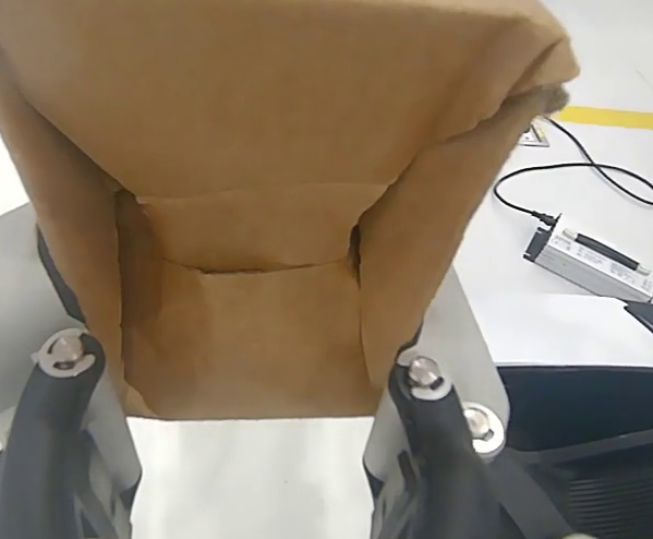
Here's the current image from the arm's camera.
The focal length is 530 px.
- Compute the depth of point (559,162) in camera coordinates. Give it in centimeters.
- 162.5 centimeters.
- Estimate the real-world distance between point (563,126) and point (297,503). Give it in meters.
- 1.754 meters.
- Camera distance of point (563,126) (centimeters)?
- 175.8 centimeters.
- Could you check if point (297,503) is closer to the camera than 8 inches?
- No.
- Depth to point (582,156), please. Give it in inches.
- 65.4 inches.
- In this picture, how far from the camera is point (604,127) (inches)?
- 70.4 inches.
